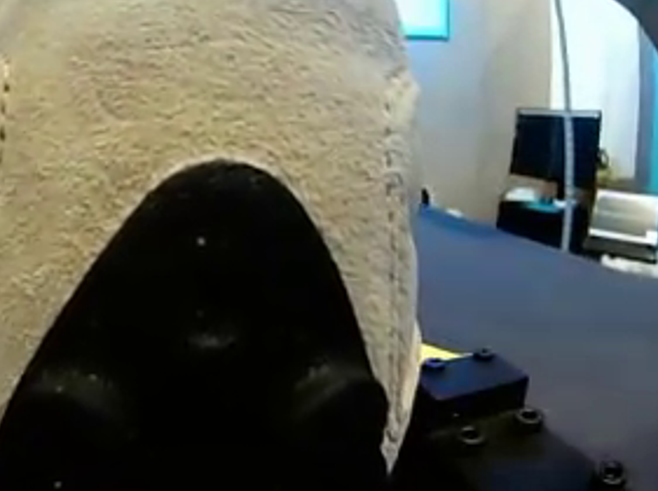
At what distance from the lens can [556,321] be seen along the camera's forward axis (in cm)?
25.6

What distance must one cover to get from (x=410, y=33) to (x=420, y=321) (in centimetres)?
163.6

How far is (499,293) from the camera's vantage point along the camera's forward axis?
29.9 cm

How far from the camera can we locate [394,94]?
0.07 m

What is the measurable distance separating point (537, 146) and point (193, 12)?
2739mm

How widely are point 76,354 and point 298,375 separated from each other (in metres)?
0.03

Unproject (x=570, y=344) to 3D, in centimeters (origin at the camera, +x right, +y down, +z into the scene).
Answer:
(12.4, 5.4, 22.6)

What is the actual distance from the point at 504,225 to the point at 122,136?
8.652 feet

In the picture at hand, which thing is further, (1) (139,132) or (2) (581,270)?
(2) (581,270)

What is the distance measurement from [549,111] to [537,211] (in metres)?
0.55

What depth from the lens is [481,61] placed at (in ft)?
7.85

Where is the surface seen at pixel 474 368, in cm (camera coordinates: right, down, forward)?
(2.9, 2.4, 9.1)

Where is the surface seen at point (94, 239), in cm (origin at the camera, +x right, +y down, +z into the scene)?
(-2.7, 0.0, 5.4)

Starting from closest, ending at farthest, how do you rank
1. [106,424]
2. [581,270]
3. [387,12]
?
1. [106,424]
2. [387,12]
3. [581,270]

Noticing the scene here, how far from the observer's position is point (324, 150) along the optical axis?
64 millimetres

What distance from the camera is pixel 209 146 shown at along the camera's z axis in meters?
0.06

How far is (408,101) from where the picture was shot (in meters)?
0.07

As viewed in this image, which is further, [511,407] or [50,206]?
[511,407]

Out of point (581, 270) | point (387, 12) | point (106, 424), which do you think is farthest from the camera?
point (581, 270)

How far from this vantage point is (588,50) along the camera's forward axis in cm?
264.7

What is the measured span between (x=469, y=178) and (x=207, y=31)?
2.60m

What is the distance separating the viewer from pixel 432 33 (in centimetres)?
164.6

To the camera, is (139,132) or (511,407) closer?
(139,132)
